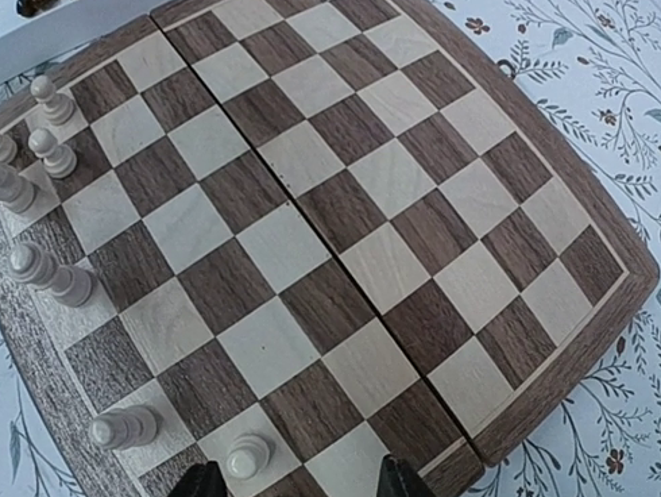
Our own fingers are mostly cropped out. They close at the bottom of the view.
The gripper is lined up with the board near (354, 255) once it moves 2.5 centimetres right and 0.3 centimetres up.
